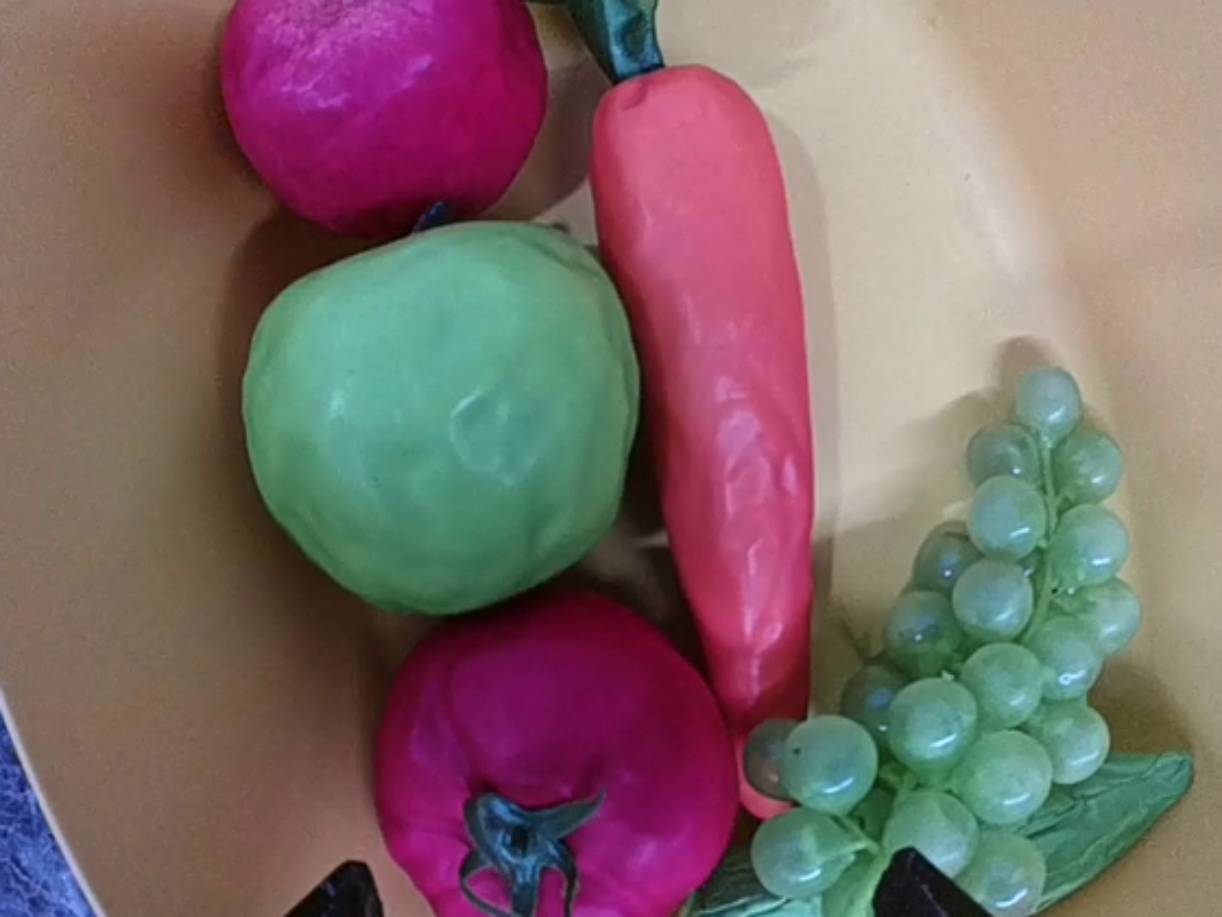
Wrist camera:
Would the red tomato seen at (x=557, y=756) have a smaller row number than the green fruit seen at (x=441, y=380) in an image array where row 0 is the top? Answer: no
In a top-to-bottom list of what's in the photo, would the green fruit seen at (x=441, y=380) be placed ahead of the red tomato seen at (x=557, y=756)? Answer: yes
